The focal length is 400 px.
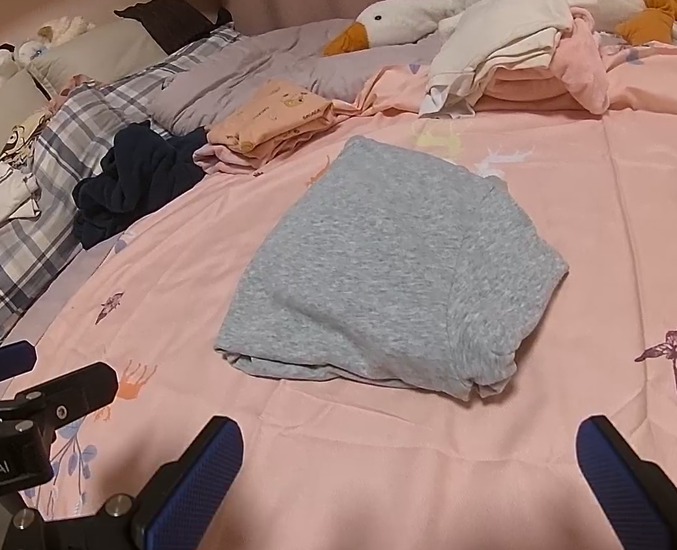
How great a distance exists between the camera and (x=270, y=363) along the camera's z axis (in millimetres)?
290

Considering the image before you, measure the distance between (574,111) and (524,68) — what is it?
4.41 inches

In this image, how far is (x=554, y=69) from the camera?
1.348ft

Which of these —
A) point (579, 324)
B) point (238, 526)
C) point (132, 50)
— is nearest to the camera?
point (238, 526)

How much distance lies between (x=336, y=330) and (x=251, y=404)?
0.086 meters

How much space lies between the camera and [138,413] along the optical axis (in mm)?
309

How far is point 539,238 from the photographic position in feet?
0.893

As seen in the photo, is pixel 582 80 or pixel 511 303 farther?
pixel 582 80

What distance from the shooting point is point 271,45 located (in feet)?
3.581

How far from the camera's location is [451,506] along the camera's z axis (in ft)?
0.581

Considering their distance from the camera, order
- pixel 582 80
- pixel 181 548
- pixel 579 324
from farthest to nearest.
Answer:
pixel 582 80, pixel 579 324, pixel 181 548

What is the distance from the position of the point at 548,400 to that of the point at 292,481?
0.162 m

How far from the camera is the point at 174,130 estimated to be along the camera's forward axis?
89.6cm

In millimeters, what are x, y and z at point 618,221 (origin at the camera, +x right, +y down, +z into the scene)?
(244, -53, 290)

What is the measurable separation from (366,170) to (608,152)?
28.3 cm

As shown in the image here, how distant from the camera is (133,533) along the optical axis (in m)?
0.062

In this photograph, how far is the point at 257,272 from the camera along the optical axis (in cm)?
32.8

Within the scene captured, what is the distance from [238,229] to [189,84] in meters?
0.647

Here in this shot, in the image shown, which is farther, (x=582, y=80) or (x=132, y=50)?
(x=132, y=50)

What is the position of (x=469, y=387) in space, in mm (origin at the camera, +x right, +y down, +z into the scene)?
(71, 62, 206)

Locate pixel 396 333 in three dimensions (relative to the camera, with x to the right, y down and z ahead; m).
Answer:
(0.034, 0.035, 0.232)

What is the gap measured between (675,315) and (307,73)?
2.556ft

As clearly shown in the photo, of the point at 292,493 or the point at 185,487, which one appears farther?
the point at 292,493
